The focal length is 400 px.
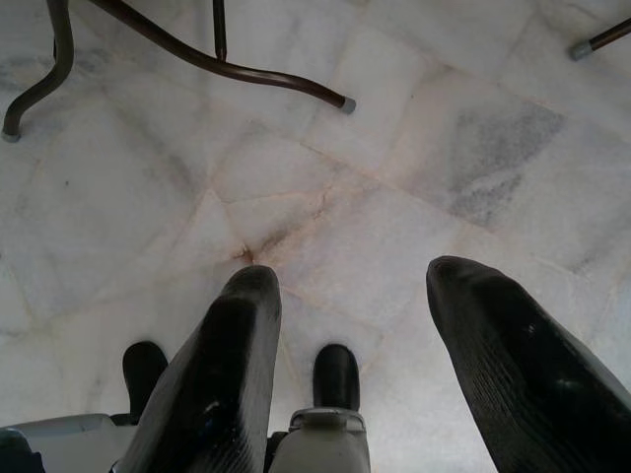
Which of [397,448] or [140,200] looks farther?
[140,200]

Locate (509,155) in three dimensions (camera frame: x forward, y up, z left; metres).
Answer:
(0.706, 0.142, -0.341)

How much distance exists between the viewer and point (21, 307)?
699mm

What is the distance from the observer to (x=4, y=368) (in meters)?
0.68

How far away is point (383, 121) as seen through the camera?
0.73 meters

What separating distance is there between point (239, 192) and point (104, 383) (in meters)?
0.39

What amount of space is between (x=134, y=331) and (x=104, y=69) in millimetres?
517

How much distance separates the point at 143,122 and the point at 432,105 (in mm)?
541

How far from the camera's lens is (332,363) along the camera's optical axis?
0.63m

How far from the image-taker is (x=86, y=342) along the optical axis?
2.232 feet

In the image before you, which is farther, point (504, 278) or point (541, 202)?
point (541, 202)

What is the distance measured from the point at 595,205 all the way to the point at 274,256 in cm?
56.0

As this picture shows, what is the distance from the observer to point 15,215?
0.73 metres

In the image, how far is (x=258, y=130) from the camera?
734mm

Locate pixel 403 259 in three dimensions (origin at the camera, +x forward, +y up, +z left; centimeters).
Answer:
(67.7, -4.1, -14.7)

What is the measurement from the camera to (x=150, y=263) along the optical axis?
70.0 centimetres

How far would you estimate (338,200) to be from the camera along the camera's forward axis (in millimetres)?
702

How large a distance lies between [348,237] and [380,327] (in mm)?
158

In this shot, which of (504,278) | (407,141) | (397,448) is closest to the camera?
(504,278)

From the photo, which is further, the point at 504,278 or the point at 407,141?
the point at 407,141

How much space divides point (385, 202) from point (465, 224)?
143 mm

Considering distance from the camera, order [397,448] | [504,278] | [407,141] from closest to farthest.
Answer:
[504,278] → [397,448] → [407,141]

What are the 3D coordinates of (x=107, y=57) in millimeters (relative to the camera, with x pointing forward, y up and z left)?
(790, 355, 417)
